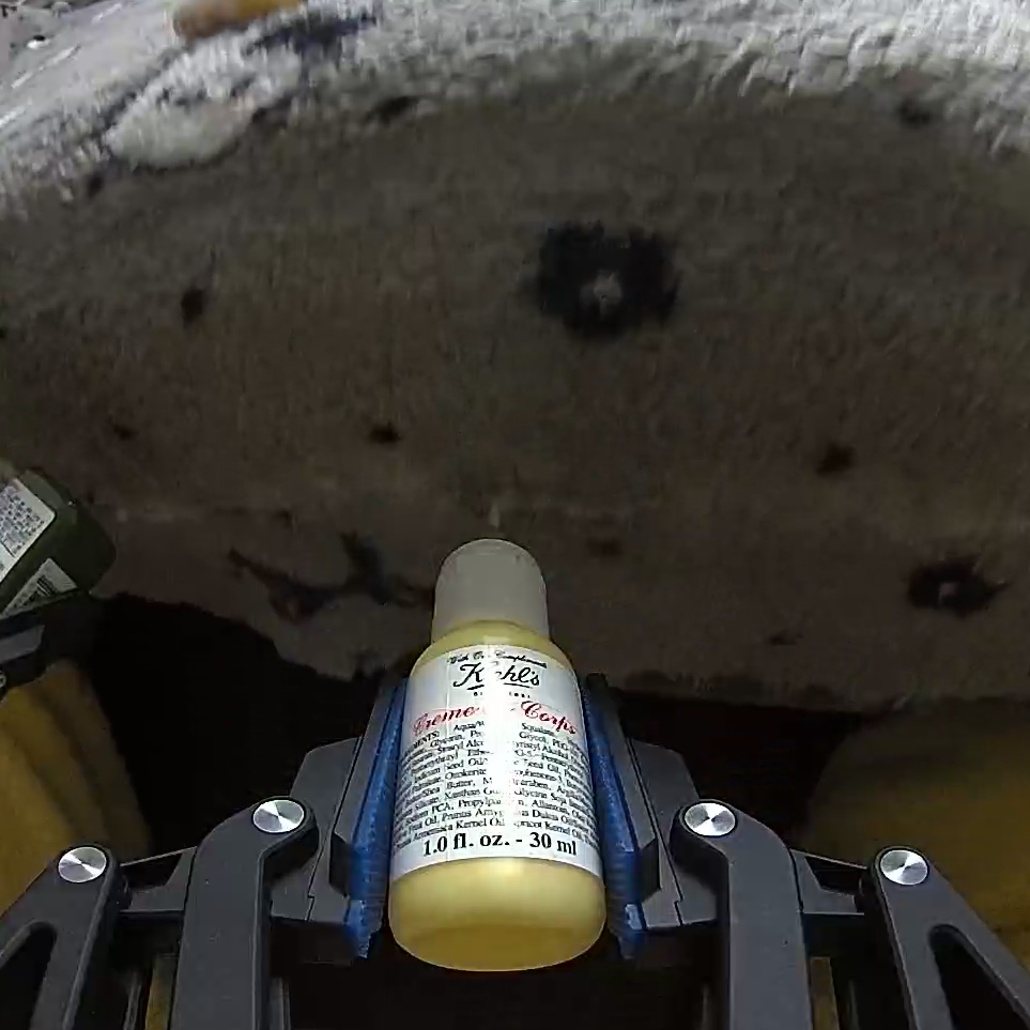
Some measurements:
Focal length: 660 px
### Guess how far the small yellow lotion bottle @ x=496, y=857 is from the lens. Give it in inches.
Approximately 2.9 inches.

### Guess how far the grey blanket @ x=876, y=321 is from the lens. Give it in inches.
Approximately 4.1 inches.

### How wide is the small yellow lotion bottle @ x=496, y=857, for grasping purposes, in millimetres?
Approximately 28 millimetres.

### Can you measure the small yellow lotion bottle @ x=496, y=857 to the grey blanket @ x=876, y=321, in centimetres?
Approximately 11.3 centimetres.

